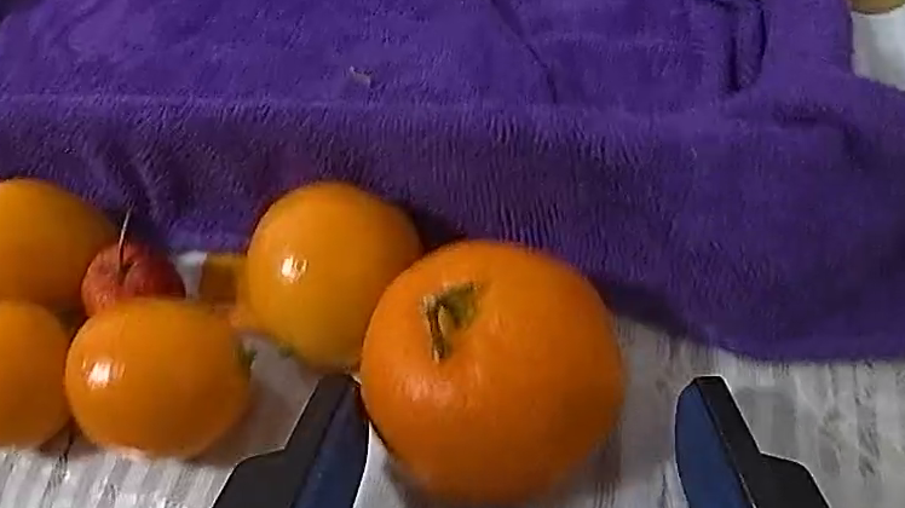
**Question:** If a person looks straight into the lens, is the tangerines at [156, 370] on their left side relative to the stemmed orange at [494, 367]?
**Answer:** no

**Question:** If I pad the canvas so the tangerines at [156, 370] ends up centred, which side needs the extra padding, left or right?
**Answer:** left

